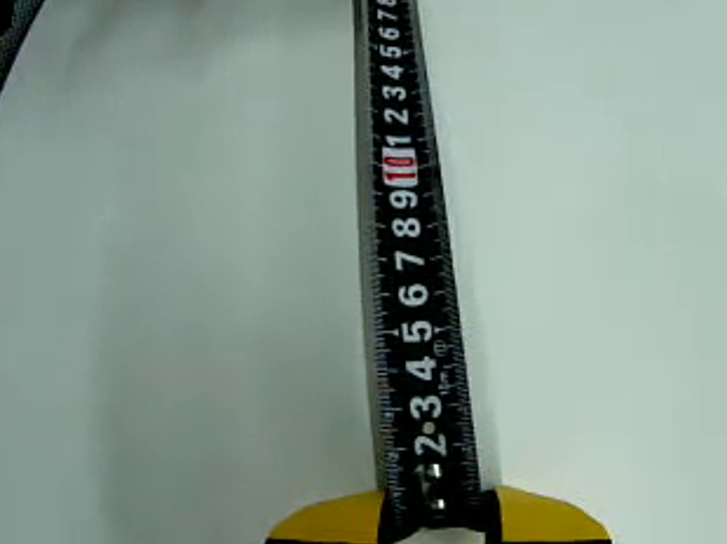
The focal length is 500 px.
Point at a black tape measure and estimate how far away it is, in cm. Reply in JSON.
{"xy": [430, 470], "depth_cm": 10.9}
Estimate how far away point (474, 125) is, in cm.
16.6
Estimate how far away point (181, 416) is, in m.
0.134
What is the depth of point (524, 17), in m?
0.184
